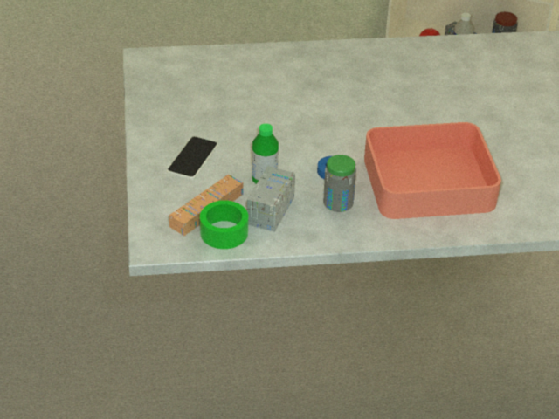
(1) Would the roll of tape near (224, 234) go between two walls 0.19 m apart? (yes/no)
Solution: Yes.
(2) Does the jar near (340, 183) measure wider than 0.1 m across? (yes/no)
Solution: No.
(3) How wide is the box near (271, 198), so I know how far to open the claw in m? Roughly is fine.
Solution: Best guess: 0.1 m.
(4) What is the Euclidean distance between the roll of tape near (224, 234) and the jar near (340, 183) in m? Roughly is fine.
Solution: I'd say 0.3 m.
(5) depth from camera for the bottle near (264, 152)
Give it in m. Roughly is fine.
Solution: Roughly 2.6 m.
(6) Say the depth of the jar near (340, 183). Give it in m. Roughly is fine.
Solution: 2.5 m or so.
